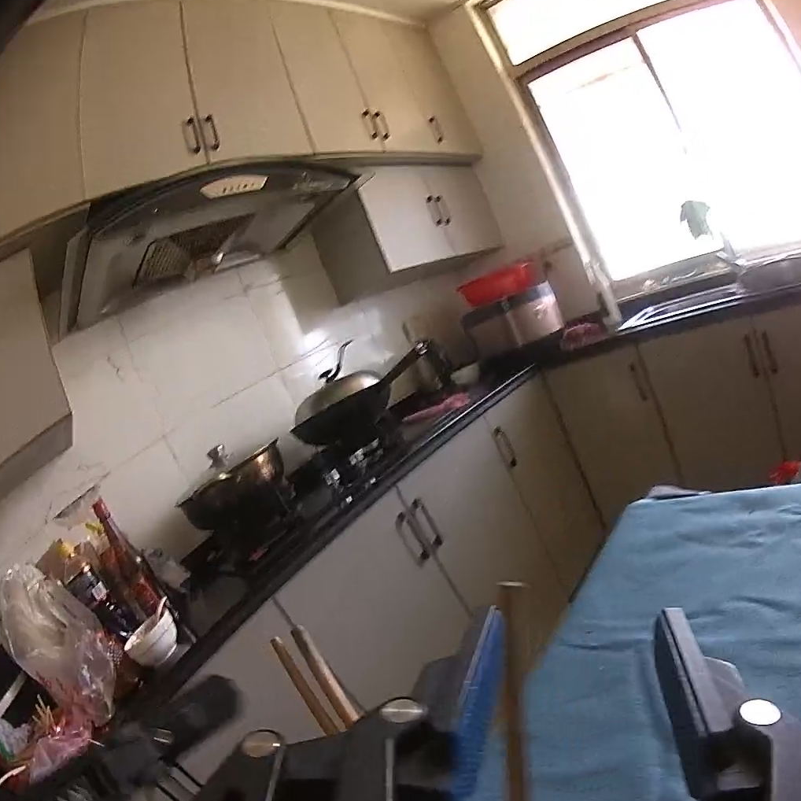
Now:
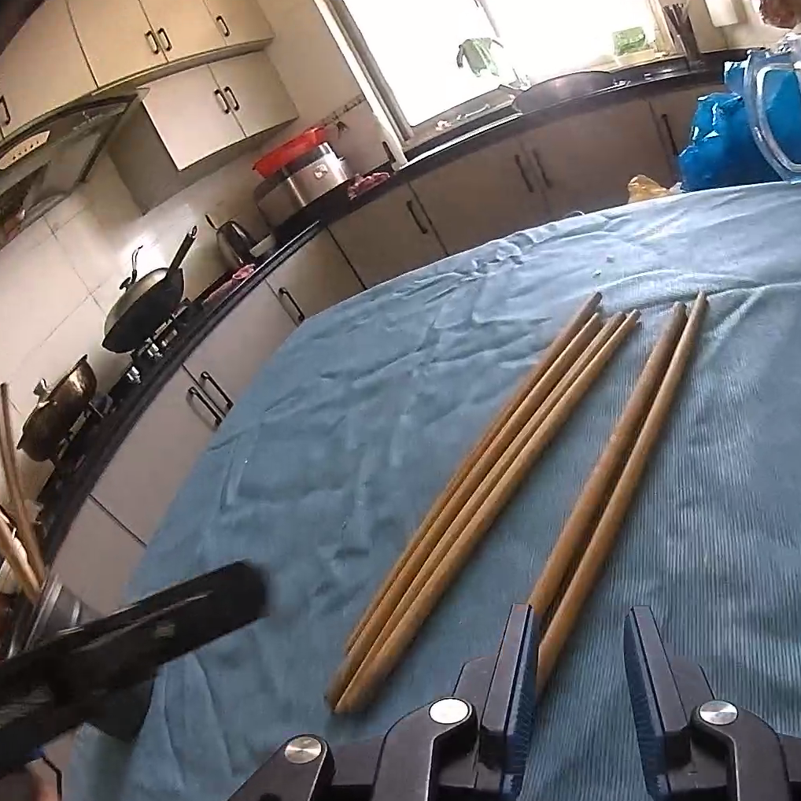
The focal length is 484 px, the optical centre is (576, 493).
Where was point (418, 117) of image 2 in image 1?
[624, 272]
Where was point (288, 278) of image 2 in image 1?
[504, 419]
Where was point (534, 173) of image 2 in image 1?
[762, 357]
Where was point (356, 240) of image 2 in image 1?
[569, 391]
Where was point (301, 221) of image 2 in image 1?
[516, 360]
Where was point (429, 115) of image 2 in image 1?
[636, 271]
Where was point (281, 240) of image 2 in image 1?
[490, 373]
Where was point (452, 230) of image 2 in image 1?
[674, 402]
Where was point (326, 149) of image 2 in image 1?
[547, 290]
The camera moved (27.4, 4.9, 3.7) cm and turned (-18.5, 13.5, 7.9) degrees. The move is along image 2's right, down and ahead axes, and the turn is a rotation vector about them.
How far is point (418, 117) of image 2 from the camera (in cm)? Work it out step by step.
Match in image 1: (624, 272)
Lens distortion: too large to triangulate
Depth ≈ 146.6 cm
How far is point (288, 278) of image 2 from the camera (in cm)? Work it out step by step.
Match in image 1: (504, 419)
Lens distortion: too large to triangulate
Depth ≈ 114.2 cm
